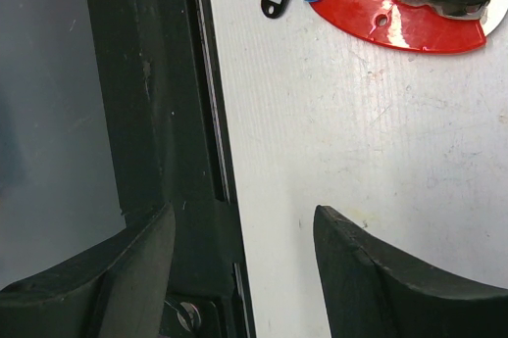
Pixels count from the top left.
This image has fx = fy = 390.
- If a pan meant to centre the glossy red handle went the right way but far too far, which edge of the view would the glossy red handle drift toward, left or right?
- Left
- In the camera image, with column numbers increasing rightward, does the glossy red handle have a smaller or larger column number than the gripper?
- Larger
